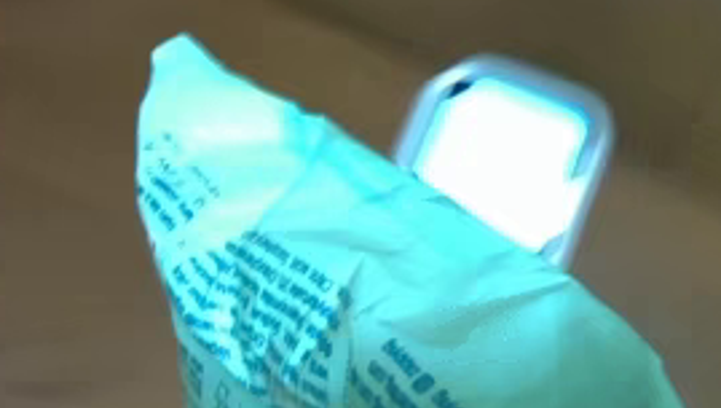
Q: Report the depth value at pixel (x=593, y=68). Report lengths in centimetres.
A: 50.1
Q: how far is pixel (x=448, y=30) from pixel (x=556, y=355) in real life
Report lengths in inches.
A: 18.5
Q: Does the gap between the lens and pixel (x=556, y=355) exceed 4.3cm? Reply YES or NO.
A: YES
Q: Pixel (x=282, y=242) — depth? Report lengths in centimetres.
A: 10.7
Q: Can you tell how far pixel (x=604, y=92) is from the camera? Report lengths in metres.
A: 0.513
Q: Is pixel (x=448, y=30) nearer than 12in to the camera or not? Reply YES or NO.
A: NO
